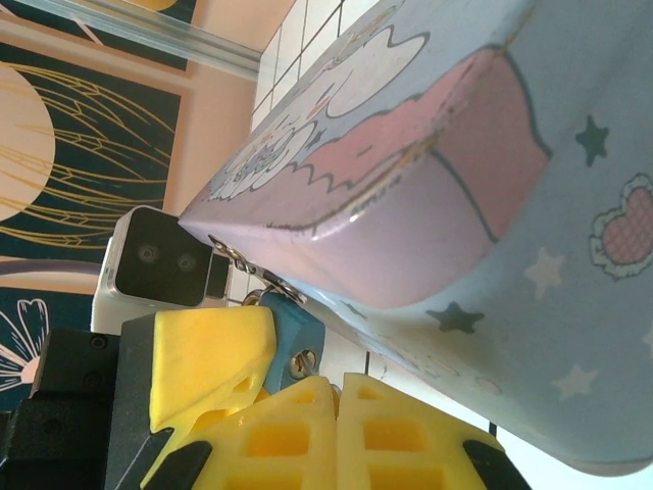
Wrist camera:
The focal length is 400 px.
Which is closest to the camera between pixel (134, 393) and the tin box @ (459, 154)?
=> tin box @ (459, 154)
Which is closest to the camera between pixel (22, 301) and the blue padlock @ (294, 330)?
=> blue padlock @ (294, 330)
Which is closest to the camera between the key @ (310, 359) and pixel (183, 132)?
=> key @ (310, 359)
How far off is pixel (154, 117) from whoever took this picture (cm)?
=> 66.6
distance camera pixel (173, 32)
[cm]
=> 66.1
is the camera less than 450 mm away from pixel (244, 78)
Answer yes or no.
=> No.
